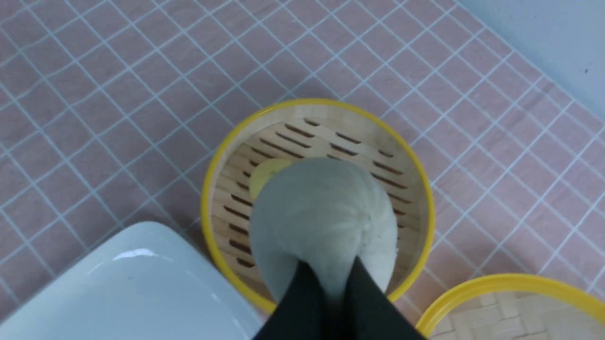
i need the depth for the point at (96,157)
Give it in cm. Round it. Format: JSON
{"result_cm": 47}
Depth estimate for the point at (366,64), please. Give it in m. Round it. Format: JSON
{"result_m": 0.53}
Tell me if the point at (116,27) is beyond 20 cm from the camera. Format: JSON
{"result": true}
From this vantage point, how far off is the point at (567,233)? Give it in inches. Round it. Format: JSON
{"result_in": 19}
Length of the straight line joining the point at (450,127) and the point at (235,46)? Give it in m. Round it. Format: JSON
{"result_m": 0.28}
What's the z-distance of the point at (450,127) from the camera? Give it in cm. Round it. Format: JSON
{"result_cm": 51}
